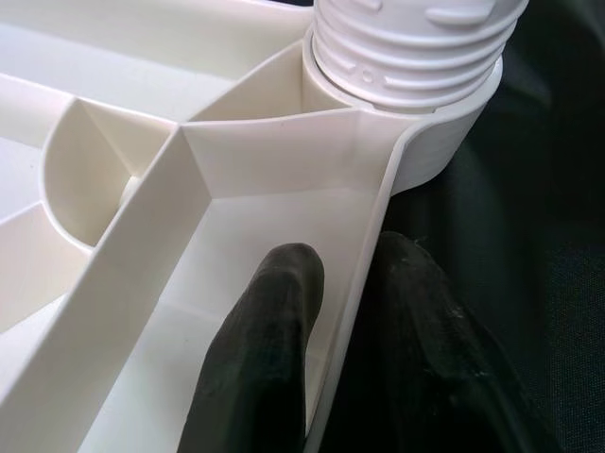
[request] Is pixel (414, 67) or pixel (480, 195) the nearer one?
[1] pixel (480, 195) [2] pixel (414, 67)
[reply] [2]
[request] Is pixel (492, 220) or pixel (101, 281) the nearer one?
[1] pixel (492, 220) [2] pixel (101, 281)
[reply] [2]
[request] Is pixel (75, 298) or pixel (60, 182) the nearer one?
[1] pixel (75, 298) [2] pixel (60, 182)
[reply] [1]
